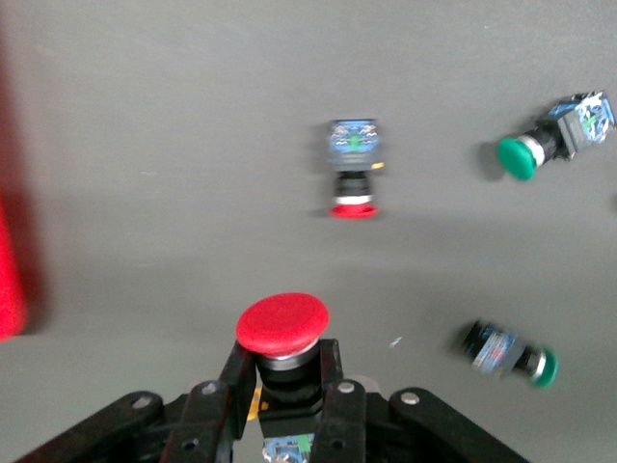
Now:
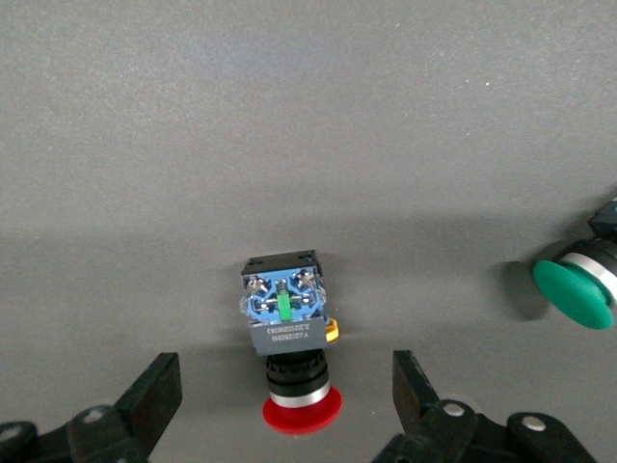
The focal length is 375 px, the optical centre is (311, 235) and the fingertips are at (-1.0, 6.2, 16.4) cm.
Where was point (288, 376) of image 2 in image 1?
[349, 185]
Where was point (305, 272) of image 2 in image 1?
[369, 125]
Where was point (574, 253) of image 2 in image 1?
[523, 135]
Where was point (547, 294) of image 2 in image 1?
[502, 159]
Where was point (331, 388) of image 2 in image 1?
[371, 199]
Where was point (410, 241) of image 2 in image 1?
[428, 122]
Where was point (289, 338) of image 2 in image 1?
[352, 161]
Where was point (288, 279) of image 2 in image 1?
[358, 127]
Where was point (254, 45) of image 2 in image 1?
out of view
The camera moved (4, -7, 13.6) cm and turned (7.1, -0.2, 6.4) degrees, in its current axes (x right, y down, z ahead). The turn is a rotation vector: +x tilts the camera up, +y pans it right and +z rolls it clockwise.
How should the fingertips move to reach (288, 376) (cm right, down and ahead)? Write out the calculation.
In image 1: (349, 185)
Lens distortion: small
With the camera's turn undone = (349, 185) rotated by (-7.1, 0.2, -6.4) degrees = (347, 228)
Parallax in y = 228 - 376 = -148 px
Pixels from centre = 228 - 235 = -7 px
Depth = (focal length * move down - pixels from centre * move ahead) / parallax = (375 * (-7) - (-7) * 13.6) / (-148) = (-2625 - (-95.2)) / (-148) = -2529.8 / (-148) = 17.1 cm
Right of the camera = (x - centre x) * depth / focal length = (288 - 311) * 17.1 / 375 = -1.0 cm
Down from the camera = (y - centre y) * depth / focal length = (376 - 235) * 17.1 / 375 = 6.4 cm
From the fingertips = (right, down, depth) - fingertips = (-1.0, 6.4, 17.1) - (-1.0, 6.2, 16.4) = (0.0, 0.2, 0.7) cm
Between the fingers? maybe
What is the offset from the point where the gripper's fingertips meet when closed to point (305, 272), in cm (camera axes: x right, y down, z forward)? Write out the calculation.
In image 1: (369, 125)
Lens distortion: small
With the camera's turn undone = (369, 125) rotated by (-7.1, 0.2, -6.4) degrees = (359, 168)
Parallax in y = 168 - 272 = -104 px
Pixels from centre = 168 - 235 = -67 px
Depth = (focal length * move down - pixels from centre * move ahead) / parallax = (375 * (-7) - (-67) * 13.6) / (-104) = (-2625 - (-911.2)) / (-104) = -1713.8 / (-104) = 16.5 cm
Right of the camera = (x - centre x) * depth / focal length = (305 - 311) * 16.5 / 375 = -0.3 cm
Down from the camera = (y - centre y) * depth / focal length = (272 - 235) * 16.5 / 375 = 1.6 cm
From the fingertips = (right, down, depth) - fingertips = (-0.3, 1.6, 16.5) - (-1.0, 6.2, 16.4) = (0.7, -4.6, 0.1) cm
Between the fingers? no
